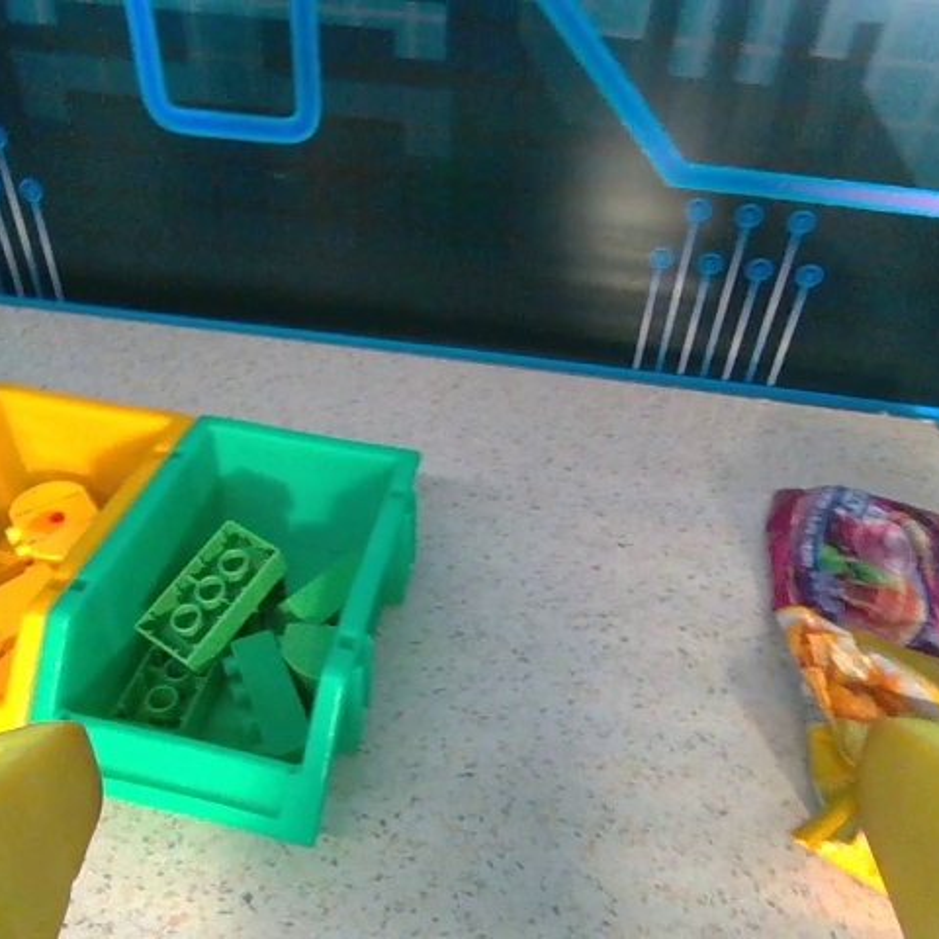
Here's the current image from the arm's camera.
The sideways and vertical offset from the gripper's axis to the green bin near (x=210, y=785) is 10.0 centimeters left and 16.3 centimeters down.
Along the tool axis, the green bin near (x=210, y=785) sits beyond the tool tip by 14.1 centimeters.
